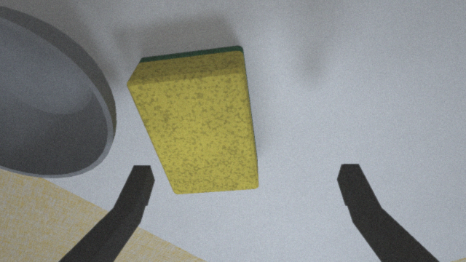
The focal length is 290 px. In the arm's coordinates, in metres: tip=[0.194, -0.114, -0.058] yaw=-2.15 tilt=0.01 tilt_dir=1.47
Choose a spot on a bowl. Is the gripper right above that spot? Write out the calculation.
Bowl: at (50, 101)
Spot straight below the gripper: (244, 142)
Error right in the image ≈ -0.127 m
Error up in the image ≈ 0.013 m
Image right, in the arm's axes = (cos(yaw), sin(yaw)) = (cos(-2.15), sin(-2.15)) = (-0.547, -0.837)
Image up, in the arm's axes = (-sin(yaw), cos(yaw)) = (0.837, -0.547)
Move = error right × image right + error up × image up = -0.127 × (-0.547, -0.837) + 0.013 × (0.837, -0.547) = (0.080, 0.099) m
Target = tip + move = (0.194, -0.114) + (0.080, 0.099) = (0.274, -0.015) m
Length of the move = √(0.080² + 0.099²) = 0.127 m
Lined up (within 0.02 m)? 0.127 ≥ 0.02, so no
